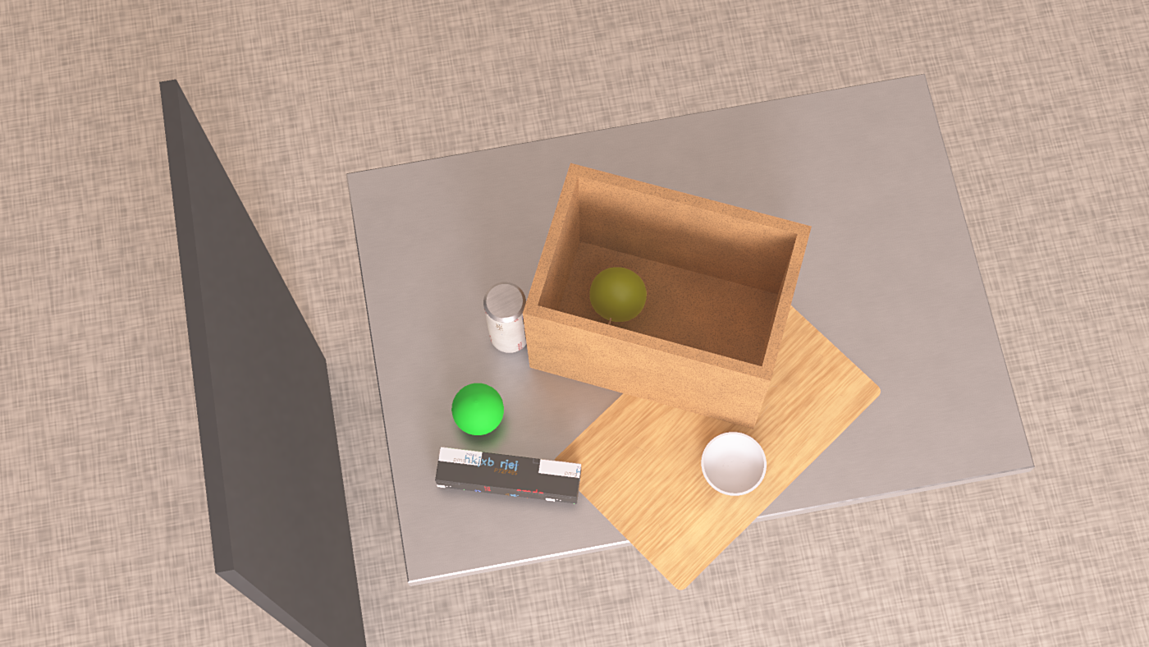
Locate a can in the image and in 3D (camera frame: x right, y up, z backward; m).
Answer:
[505, 316], at (-0.084, 0.009, -2.001)

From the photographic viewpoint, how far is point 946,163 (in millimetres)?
2204

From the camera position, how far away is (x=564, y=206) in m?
1.952

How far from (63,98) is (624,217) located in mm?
1546

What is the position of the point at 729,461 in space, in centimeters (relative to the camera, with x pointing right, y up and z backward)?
(19.7, -17.6, -207.2)

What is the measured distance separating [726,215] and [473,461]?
1.452 ft

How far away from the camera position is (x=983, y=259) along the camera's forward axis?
301.4 centimetres

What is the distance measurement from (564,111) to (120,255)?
87.9 centimetres

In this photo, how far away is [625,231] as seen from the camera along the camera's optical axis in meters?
2.091

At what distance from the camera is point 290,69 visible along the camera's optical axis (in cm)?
315.5

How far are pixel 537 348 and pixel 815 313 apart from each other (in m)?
0.382

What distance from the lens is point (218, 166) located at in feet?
6.925

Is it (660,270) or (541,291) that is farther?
(660,270)

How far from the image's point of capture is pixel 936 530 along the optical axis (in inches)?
112.40

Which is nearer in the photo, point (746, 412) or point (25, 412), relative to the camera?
point (746, 412)

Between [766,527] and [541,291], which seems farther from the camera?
[766,527]

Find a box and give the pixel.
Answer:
(508, 474)

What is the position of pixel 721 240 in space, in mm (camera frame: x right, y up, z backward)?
(184, 103, -2027)

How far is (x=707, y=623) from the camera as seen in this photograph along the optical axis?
9.216 ft
